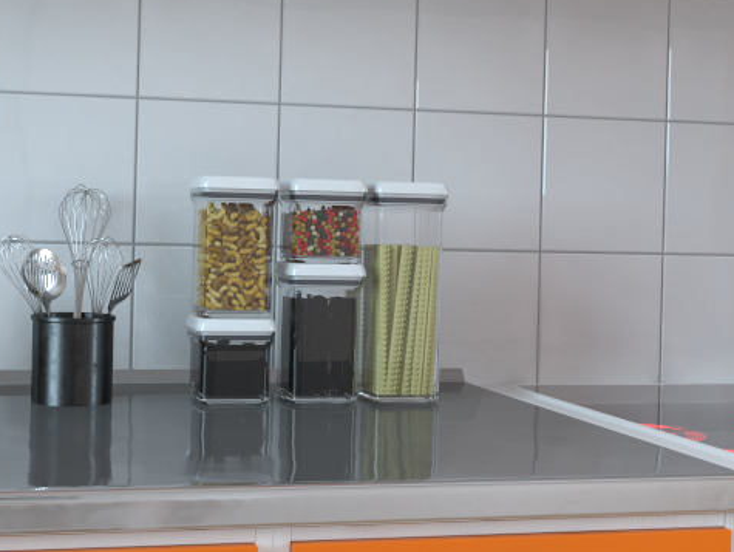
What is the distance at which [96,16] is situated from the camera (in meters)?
1.70

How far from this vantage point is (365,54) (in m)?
1.81

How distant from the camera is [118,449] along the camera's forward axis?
125 cm

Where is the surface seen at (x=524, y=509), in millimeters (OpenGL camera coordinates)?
(132, -196, -1173)

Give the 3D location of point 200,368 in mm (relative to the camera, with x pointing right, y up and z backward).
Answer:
(-191, -106, -1560)

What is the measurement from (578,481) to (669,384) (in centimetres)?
77

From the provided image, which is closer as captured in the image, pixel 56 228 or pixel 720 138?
pixel 56 228

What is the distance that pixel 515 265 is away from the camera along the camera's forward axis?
1890 mm

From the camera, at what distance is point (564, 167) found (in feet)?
6.26

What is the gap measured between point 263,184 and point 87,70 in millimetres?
315

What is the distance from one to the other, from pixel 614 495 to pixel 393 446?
0.73ft

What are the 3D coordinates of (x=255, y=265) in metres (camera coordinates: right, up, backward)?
(-0.13, 0.01, -1.56)

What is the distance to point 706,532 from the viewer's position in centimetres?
123

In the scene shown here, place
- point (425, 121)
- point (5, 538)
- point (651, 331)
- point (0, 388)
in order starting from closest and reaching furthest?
1. point (5, 538)
2. point (0, 388)
3. point (425, 121)
4. point (651, 331)

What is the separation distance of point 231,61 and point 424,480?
30.8 inches

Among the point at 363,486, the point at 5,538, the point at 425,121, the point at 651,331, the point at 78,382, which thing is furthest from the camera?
the point at 651,331

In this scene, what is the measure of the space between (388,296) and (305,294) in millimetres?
102

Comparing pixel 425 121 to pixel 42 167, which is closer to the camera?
pixel 42 167

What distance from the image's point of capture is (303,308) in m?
1.58

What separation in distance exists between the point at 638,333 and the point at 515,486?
0.83 m

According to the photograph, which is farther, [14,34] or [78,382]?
[14,34]

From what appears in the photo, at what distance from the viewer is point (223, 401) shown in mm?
1560

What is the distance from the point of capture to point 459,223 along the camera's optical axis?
6.11 feet
